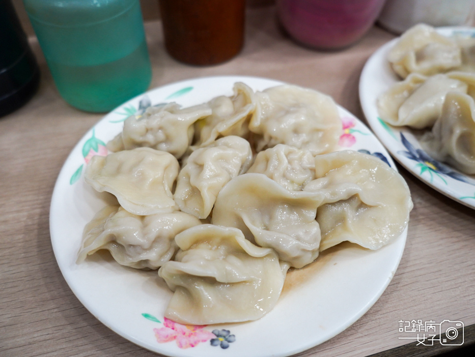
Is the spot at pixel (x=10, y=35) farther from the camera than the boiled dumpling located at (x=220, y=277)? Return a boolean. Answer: true
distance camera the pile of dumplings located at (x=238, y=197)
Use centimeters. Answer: about 29.3 centimeters
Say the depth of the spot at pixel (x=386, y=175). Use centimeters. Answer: about 30.4 centimeters
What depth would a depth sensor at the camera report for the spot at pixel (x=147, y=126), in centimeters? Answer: about 32.6 centimeters
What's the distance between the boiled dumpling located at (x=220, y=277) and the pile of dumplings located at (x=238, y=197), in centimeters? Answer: about 5.2 centimeters
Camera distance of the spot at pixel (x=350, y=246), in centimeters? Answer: about 28.7 centimeters
